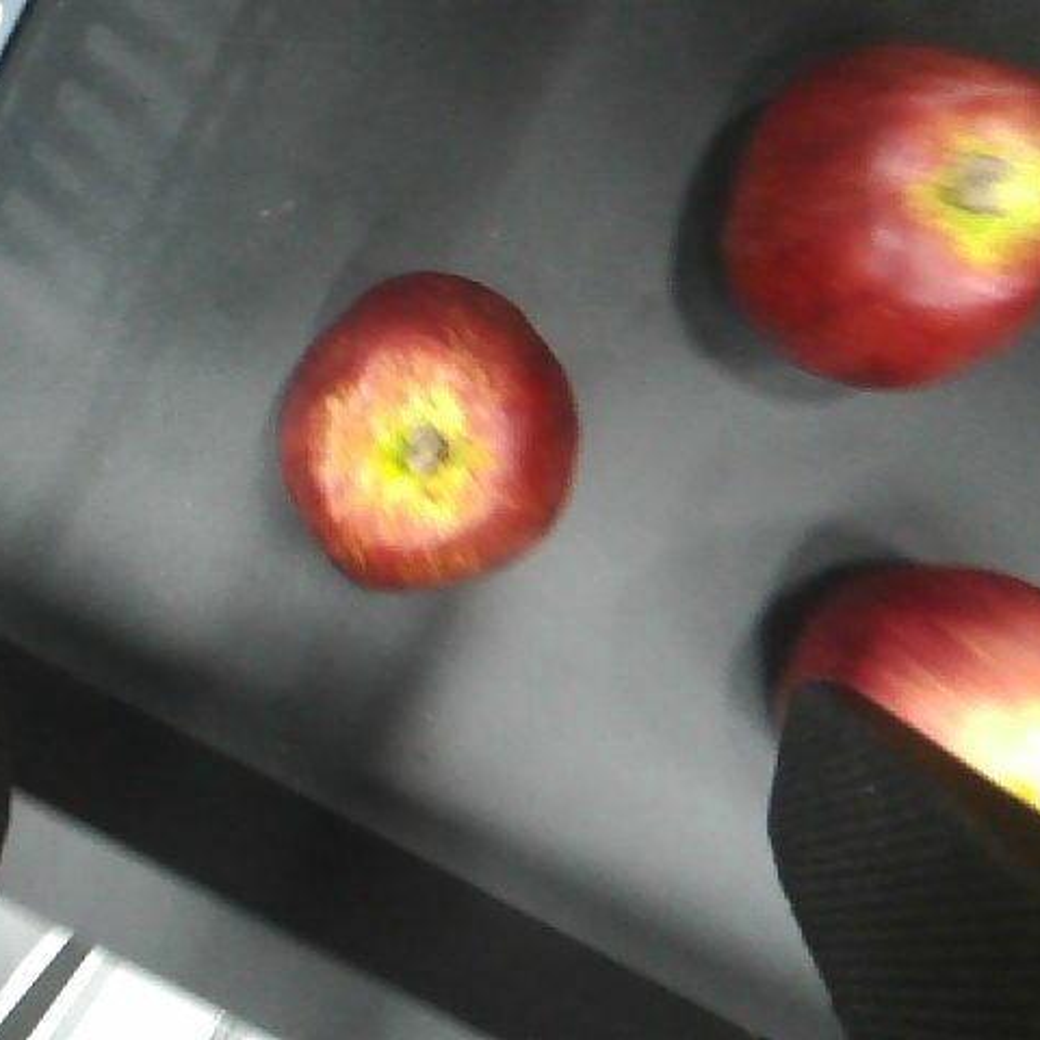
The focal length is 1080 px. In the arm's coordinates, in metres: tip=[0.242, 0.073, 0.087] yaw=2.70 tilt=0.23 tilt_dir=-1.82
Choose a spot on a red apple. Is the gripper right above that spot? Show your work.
Red apple: at (915, 193)
Spot straight below the gripper: (414, 548)
Gap right in the picture ~ 0.103 m
Gap up in the picture ~ 0.077 m
Picture right, in the arm's axes = (cos(yaw), sin(yaw)) = (cos(2.70), sin(2.70)) = (-0.904, 0.427)
Picture up, in the arm's axes = (-sin(yaw), cos(yaw)) = (-0.427, -0.904)
Move = gap right * picture right + gap up * picture up = 0.103 * (-0.904, 0.427) + 0.077 * (-0.427, -0.904) = (-0.126, -0.026) m
New position = tip + move = (0.242, 0.073) + (-0.126, -0.026) = (0.116, 0.047) m
Distance to move = sqrt((-0.126)**2 + (-0.026)**2) = 0.129 m
Lined up (within 0.02 m)? 0.129 >= 0.02, so no
